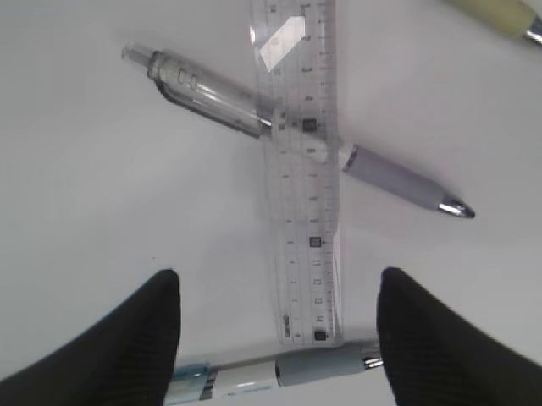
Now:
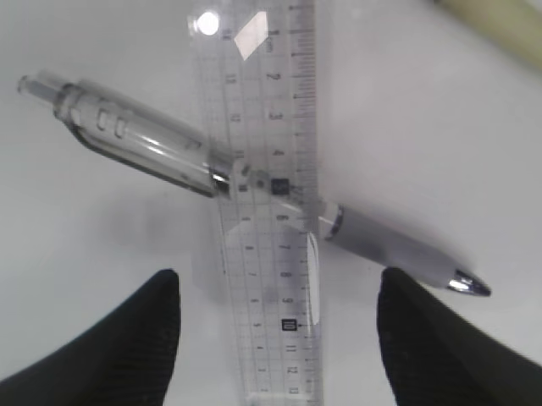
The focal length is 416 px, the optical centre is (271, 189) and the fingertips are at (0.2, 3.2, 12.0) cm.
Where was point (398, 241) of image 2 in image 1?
[400, 173]
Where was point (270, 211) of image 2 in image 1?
[301, 145]
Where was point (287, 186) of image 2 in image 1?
[314, 124]
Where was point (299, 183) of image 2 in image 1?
[323, 122]
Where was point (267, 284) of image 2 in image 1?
[299, 207]
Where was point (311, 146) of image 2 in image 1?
[333, 93]
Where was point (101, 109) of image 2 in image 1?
[180, 69]
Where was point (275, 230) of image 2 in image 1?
[305, 161]
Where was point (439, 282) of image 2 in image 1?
[432, 205]
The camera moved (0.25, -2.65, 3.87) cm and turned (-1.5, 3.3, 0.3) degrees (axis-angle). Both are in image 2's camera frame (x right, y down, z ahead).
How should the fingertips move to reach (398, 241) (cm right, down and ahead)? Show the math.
In image 1: (400, 173)
Lens distortion: small
With the camera's turn undone = (400, 173) rotated by (1.5, -3.3, -0.3) degrees = (374, 162)
Parallax in y = 162 - 241 = -79 px
Pixels from centre = 162 - 189 = -27 px
Depth = (focal length · move down - pixels from centre · move ahead) / parallax = (416 · (-2.65) - (-27) · 3.87) / (-79) = (-1102.4 - (-104.49)) / (-79) = -997.91 / (-79) = 12.6 cm
Right of the camera = (x - centre x) · depth / focal length = (398 - 271) · 12.6 / 416 = 3.8 cm
Down from the camera = (y - centre y) · depth / focal length = (241 - 189) · 12.6 / 416 = 1.6 cm
From the fingertips = (right, down, depth) - fingertips = (3.8, 1.6, 12.6) - (0.2, 3.2, 12.0) = (3.6, -1.6, 0.6) cm
Between the fingers? maybe
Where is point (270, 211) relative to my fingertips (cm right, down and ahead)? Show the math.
In image 1: (301, 145)
Lens distortion: small
With the camera's turn undone = (301, 145) rotated by (1.5, -3.3, -0.3) degrees = (277, 134)
Parallax in y = 134 - 211 = -77 px
Pixels from centre = 134 - 189 = -55 px
Depth = (focal length · move down - pixels from centre · move ahead) / parallax = (416 · (-2.65) - (-55) · 3.87) / (-77) = (-1102.4 - (-212.85)) / (-77) = -889.55 / (-77) = 11.6 cm
Right of the camera = (x - centre x) · depth / focal length = (270 - 271) · 11.6 / 416 = 0.0 cm
Down from the camera = (y - centre y) · depth / focal length = (211 - 189) · 11.6 / 416 = 0.6 cm
From the fingertips = (right, down, depth) - fingertips = (0.0, 0.6, 11.6) - (0.2, 3.2, 12.0) = (-0.2, -2.6, -0.4) cm
Between the fingers? no
